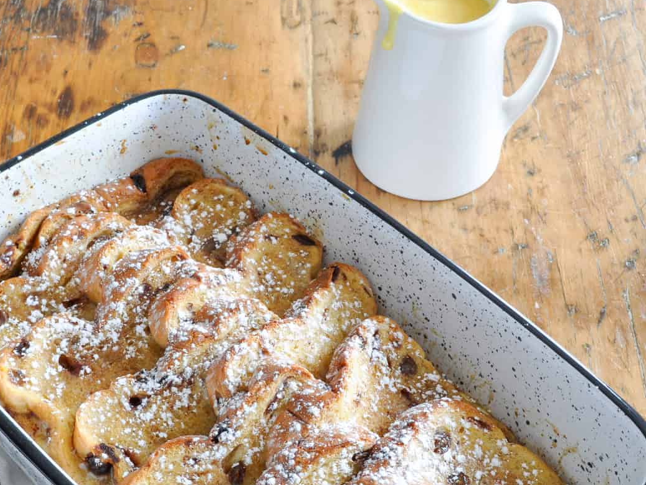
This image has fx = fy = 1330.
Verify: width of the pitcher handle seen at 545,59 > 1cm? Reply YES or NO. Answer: YES
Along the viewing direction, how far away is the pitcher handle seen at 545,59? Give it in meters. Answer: Roughly 0.707m.
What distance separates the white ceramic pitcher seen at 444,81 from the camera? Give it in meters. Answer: 0.685m from the camera.
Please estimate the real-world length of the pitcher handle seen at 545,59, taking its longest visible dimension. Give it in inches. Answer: 2.8in or so.
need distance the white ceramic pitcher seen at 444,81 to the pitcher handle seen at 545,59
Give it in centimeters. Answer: Close to 6.3cm.
